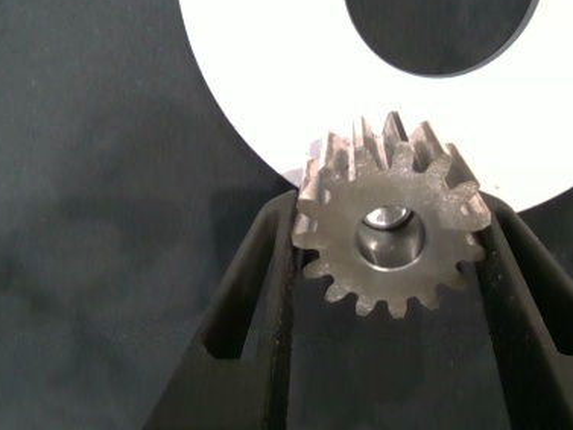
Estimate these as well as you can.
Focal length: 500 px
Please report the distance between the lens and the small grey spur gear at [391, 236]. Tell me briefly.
Depth: 11.0cm.
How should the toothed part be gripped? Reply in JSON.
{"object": "grey metal gear", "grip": "hold from opposite sides across the teeth", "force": "firm but moderate", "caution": "keep it from twisting and avoid damaging the teeth"}
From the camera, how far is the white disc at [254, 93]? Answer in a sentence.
It's roughly 14.0cm from the lens.
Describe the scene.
A grey metal gear with a round hole through its centre sits between two black gripper fingers. Behind it is a bright white ring-shaped disc with a dark centre, partly cut off by the top and right of the picture. The background is a plain dark surface.
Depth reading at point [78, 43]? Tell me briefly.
About 15.1cm.
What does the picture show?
It shows a metal gear between two black gripper fingers, in front of a white ring-shaped disc on a dark surface.
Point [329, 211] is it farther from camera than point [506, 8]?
no
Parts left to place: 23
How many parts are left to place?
23 parts
